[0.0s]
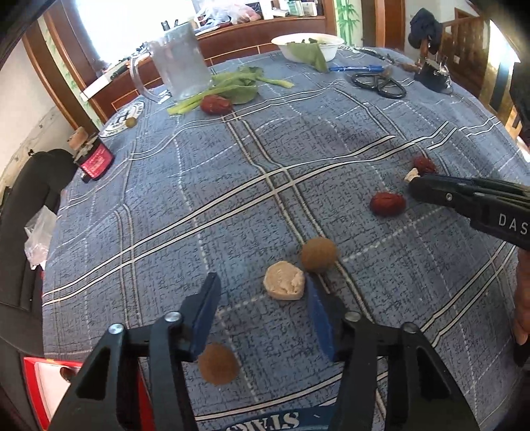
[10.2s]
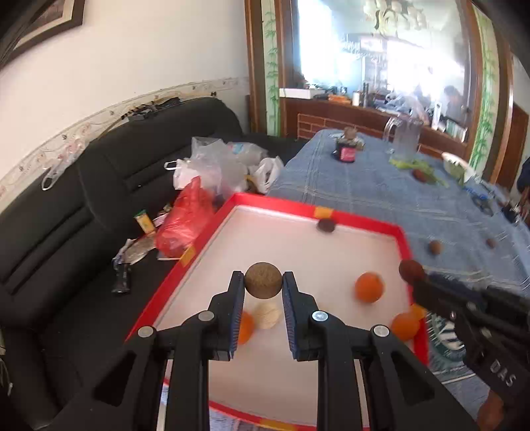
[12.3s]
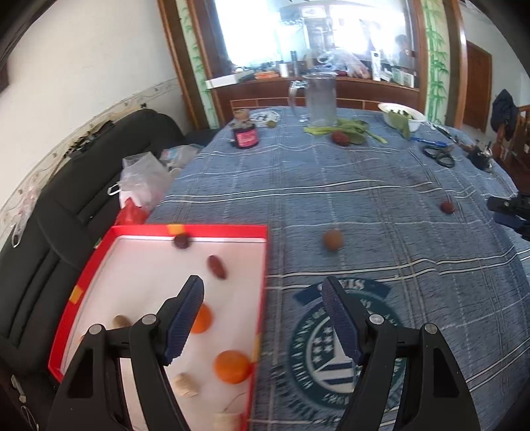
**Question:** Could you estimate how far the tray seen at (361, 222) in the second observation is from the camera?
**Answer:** 273 millimeters

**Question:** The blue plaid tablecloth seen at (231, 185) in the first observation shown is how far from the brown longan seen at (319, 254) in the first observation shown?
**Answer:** 94 millimeters

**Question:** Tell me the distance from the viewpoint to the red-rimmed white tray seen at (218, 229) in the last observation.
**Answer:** 250 millimeters

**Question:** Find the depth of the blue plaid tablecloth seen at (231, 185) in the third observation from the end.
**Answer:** 172 millimeters

